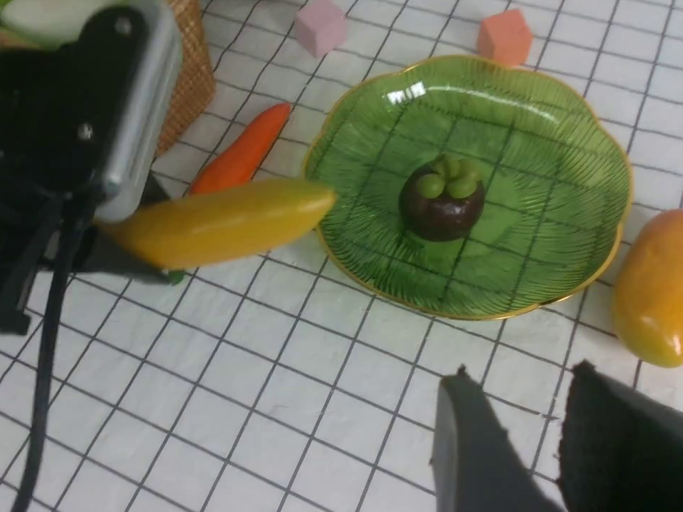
**To place the mango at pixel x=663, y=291 at the white vegetable, which direction across the image would it travel, left or right? Answer in JSON.**
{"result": "left"}

**Going by the photo, to move the white vegetable to where the plate at pixel x=463, y=107 is, would you go right or left? Answer in JSON.**
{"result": "right"}

**Does the plate at pixel x=463, y=107 exceed the width that fits between gripper fingers opened to 450 millimetres? Answer in JSON.**
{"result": false}

**Determine if the mango sits right or left of the carrot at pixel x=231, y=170 in the picture. Answer in JSON.**
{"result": "right"}

**Regarding the picture, is the mango down or up from the white vegetable? Answer in JSON.**
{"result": "down"}

**To drag the carrot across to the mango, does it go up or down in the image? Answer in JSON.**
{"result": "down"}

**Which way does the plate at pixel x=463, y=107 have to go in the picture to reach the mango? Up or down? Answer in JSON.**
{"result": "down"}

